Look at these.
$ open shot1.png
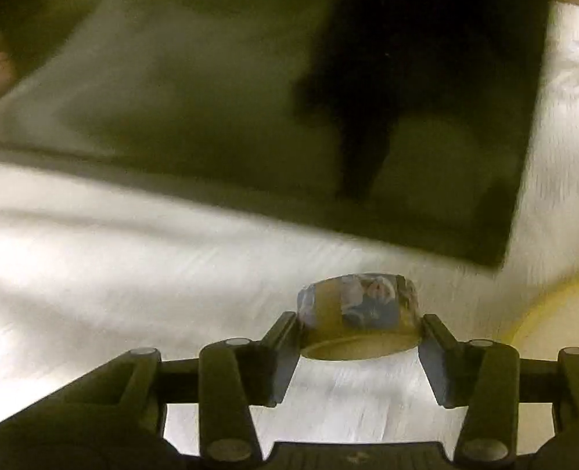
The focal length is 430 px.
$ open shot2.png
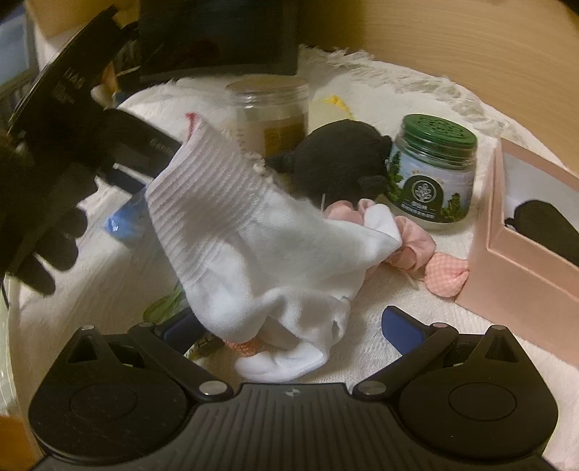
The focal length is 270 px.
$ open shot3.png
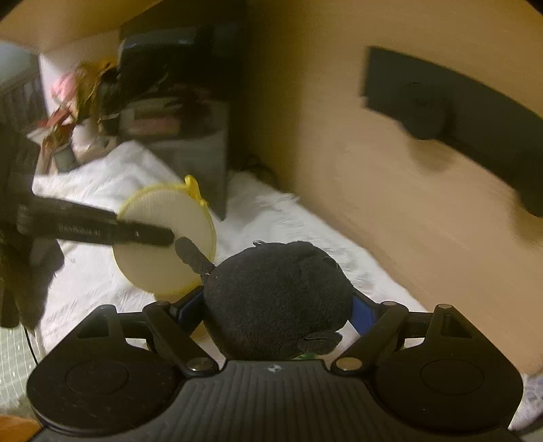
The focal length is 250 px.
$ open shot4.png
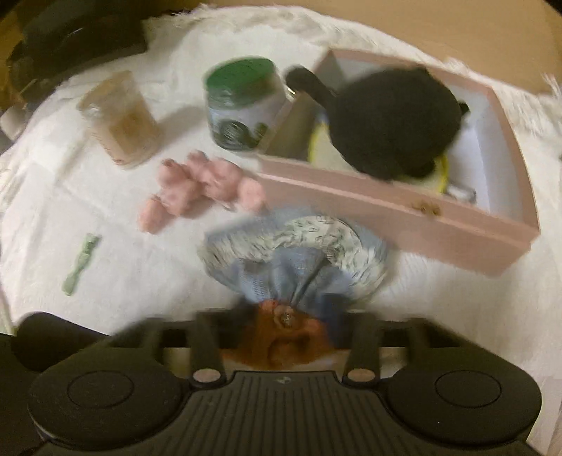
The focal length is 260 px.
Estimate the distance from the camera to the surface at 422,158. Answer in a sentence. It's about 5.1 in away.
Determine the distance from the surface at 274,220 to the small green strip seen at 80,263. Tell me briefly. roughly 8.5 in
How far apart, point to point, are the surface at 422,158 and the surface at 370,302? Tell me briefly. Around 3.9 in.
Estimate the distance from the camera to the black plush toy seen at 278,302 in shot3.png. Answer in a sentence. Its depth is about 4.1 in.
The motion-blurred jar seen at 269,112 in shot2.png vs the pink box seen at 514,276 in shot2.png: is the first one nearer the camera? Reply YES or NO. NO.
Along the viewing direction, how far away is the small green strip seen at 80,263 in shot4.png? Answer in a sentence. The small green strip seen at 80,263 in shot4.png sits about 8.2 in away.
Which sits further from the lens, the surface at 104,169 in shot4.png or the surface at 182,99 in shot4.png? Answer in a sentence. It would be the surface at 182,99 in shot4.png.
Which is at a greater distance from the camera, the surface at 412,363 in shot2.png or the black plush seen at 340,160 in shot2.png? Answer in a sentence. I think the black plush seen at 340,160 in shot2.png.
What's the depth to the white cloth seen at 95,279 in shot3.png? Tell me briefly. About 15.9 in from the camera.
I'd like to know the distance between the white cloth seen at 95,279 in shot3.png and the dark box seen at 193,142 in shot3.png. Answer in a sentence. I'd say 13.3 in.
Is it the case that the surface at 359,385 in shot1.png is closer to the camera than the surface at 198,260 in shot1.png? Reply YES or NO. YES.
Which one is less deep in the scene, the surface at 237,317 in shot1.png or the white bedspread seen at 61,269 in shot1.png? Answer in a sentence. The surface at 237,317 in shot1.png is nearer.
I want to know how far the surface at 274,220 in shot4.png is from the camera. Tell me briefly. Depth: 5.9 in.
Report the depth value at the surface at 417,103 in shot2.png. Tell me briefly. Looks like 12.0 in.
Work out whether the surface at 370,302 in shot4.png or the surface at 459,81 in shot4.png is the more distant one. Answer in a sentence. The surface at 459,81 in shot4.png lies farther out.
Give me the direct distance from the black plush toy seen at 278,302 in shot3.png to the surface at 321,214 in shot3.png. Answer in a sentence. My estimate is 14.4 in.
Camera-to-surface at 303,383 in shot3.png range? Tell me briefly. Estimated at 2.0 in.
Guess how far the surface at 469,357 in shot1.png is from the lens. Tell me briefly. Somewhere near 3.6 in.
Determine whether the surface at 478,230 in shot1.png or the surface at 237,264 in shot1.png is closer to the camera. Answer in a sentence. The surface at 478,230 in shot1.png is closer.
